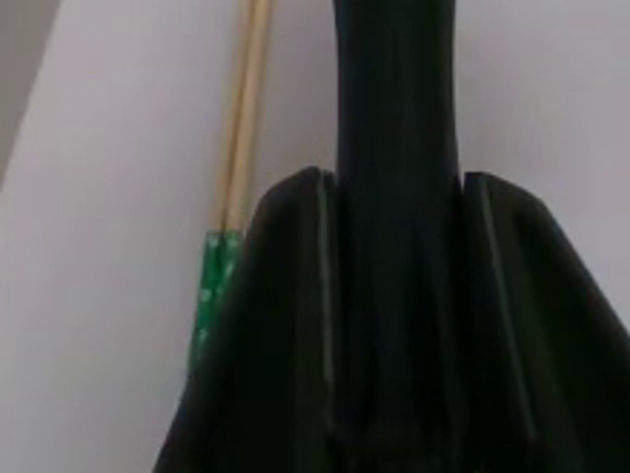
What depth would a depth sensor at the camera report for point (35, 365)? 38.6 centimetres
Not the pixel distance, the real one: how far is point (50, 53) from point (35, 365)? 13.6 centimetres
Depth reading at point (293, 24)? 41.0 centimetres
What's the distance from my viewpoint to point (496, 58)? 36.6 centimetres
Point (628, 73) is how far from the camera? 36.3 centimetres
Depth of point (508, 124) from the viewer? 37.6 centimetres
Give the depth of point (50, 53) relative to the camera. 41.1 centimetres
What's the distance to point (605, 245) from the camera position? 38.2 centimetres
